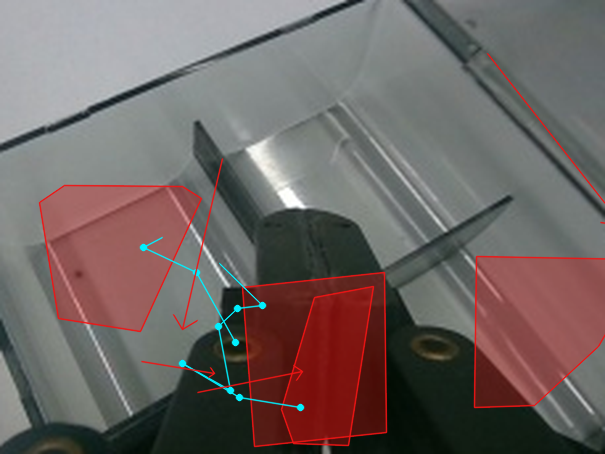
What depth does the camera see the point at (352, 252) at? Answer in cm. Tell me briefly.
Estimated at 9.1 centimeters.
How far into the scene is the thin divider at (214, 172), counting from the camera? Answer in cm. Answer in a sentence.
That's 15.7 centimeters.
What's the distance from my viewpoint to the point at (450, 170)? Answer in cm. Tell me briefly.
Close to 18.4 centimeters.
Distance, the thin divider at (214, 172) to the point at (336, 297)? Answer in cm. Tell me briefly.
Looks like 8.6 centimeters.
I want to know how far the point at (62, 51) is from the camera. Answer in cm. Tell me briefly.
18.7 centimeters from the camera.
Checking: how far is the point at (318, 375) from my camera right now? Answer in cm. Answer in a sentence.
It's 8.2 centimeters away.
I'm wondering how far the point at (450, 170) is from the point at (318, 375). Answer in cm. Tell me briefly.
11.7 centimeters
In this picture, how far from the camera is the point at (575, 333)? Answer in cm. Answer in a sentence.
I'd say 16.4 centimeters.
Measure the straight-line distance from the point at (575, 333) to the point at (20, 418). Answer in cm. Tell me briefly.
Estimated: 14.8 centimeters.
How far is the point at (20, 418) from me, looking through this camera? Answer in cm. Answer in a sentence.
It's roughly 13.7 centimeters from the lens.
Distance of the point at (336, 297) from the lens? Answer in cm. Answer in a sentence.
The point at (336, 297) sits about 8.0 centimeters away.
